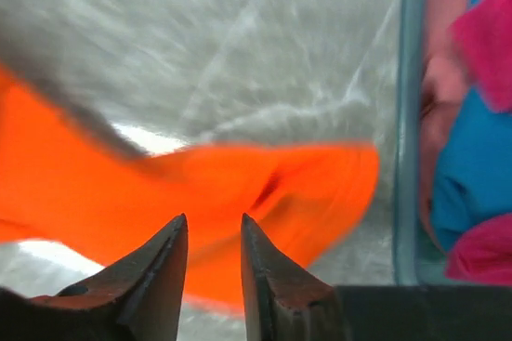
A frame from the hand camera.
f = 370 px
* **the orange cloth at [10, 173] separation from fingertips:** 0.27 m
